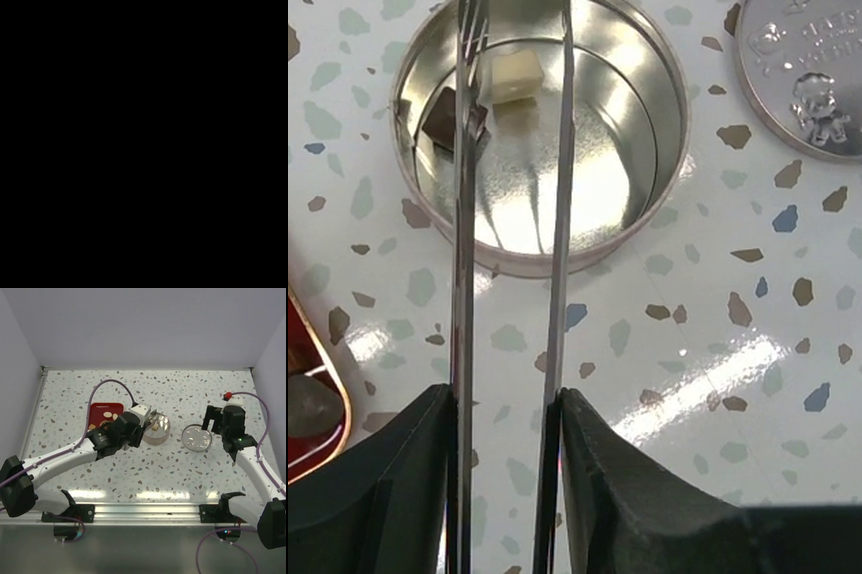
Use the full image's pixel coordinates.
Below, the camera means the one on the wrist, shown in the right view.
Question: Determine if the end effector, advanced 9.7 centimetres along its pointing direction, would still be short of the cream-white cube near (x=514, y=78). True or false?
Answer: True

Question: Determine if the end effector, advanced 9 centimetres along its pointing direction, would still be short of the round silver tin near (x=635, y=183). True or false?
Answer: True

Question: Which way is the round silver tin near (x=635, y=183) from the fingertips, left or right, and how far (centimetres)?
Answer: right by 6.6

